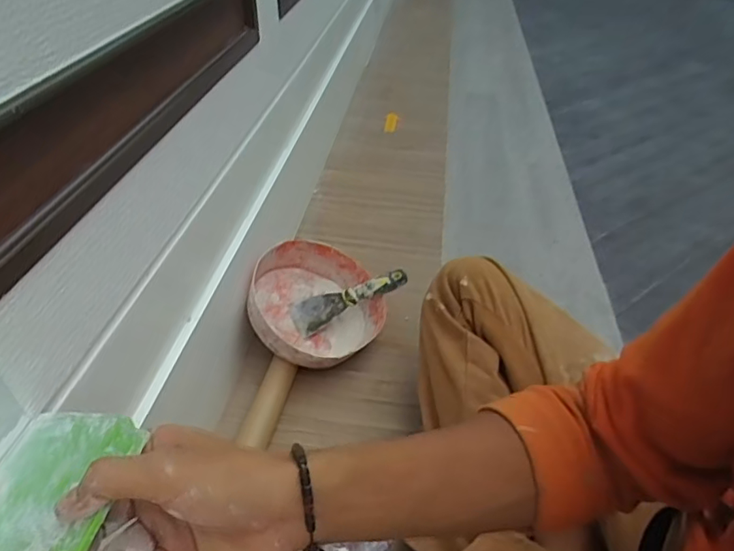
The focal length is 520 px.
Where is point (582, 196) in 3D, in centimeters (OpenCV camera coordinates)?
(51.0, -18.7, 121.7)

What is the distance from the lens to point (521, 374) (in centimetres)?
58.7

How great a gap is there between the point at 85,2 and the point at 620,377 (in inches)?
17.87

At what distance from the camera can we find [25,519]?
0.28 m

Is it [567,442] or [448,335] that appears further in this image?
[448,335]

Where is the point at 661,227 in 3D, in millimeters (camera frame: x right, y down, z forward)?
(653, -106, 1140)

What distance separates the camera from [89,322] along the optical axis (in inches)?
16.74

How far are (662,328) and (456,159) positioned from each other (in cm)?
101.7

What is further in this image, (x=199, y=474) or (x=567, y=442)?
(x=567, y=442)

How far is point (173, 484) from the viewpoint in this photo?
254mm

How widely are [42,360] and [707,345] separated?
0.44 meters

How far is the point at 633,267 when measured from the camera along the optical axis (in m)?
1.03

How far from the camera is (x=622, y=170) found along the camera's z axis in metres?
1.32

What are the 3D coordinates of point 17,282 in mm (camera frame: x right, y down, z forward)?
(-230, 5, 339)

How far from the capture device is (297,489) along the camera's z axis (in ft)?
0.91

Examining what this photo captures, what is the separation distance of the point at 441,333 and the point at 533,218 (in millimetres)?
632

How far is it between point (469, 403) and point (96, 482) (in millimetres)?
414

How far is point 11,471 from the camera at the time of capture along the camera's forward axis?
0.33 meters

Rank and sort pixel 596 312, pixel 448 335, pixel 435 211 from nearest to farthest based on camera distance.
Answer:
pixel 448 335, pixel 596 312, pixel 435 211

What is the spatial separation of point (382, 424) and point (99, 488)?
501 mm

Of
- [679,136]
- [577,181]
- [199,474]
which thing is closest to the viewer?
[199,474]

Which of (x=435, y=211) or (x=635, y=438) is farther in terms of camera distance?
(x=435, y=211)

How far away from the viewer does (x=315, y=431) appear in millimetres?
707
